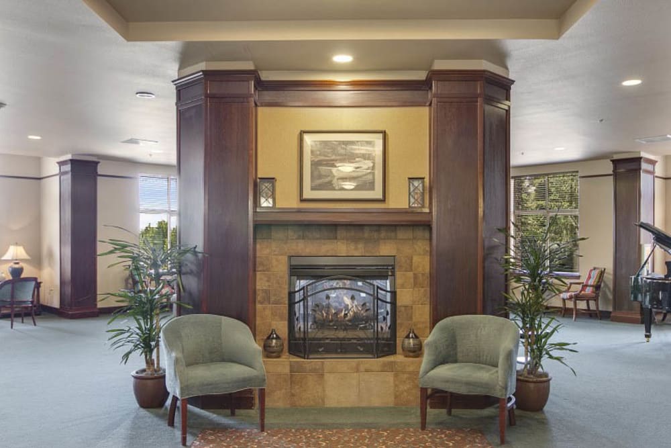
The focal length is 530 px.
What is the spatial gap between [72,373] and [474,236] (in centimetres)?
420

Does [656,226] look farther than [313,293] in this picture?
Yes

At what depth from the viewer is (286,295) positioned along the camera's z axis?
455cm

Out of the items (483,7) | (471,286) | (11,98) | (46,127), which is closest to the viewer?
(483,7)

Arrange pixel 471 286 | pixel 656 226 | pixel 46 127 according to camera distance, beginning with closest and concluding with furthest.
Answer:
pixel 471 286
pixel 46 127
pixel 656 226

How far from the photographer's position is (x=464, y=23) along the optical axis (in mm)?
3824

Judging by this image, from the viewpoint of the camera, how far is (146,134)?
721 cm

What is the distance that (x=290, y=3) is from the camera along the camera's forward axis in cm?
351

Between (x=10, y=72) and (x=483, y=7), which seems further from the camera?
(x=10, y=72)

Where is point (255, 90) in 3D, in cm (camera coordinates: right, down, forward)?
(-67, -111, 444)

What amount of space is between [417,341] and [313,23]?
2595mm

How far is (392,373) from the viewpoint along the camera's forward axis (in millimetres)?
4332

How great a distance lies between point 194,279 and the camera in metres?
4.38

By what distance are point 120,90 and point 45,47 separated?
1.16m

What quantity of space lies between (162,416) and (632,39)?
4430 millimetres

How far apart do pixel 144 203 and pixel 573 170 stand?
8.08 meters

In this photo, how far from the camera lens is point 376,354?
441 centimetres

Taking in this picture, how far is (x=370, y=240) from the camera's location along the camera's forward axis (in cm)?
461

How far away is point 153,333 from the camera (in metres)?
4.29

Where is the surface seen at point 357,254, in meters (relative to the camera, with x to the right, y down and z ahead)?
(0.19, 0.27, 4.60)

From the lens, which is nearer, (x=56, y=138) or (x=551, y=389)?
(x=551, y=389)

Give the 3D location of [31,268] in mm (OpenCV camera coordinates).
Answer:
(-5445, 792, 9539)

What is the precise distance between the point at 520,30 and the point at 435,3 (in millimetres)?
708
